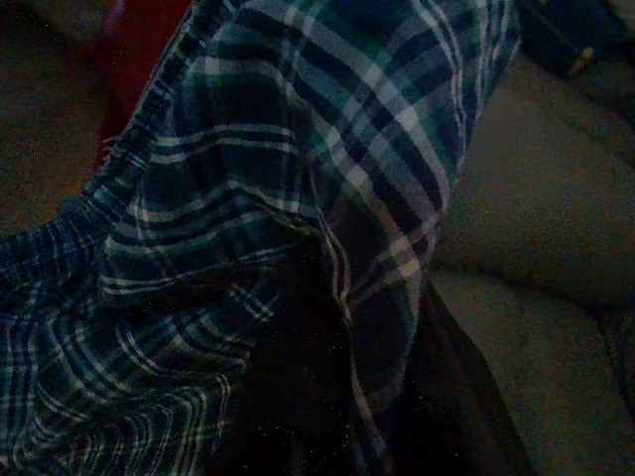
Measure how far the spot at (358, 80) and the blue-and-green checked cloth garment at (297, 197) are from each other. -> Roughly 0.032 meters.
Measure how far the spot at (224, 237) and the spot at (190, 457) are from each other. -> Roughly 0.065 meters.
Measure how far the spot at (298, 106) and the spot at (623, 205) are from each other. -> Roughly 0.649 meters.
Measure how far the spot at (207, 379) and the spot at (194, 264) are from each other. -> Roughly 0.035 meters.
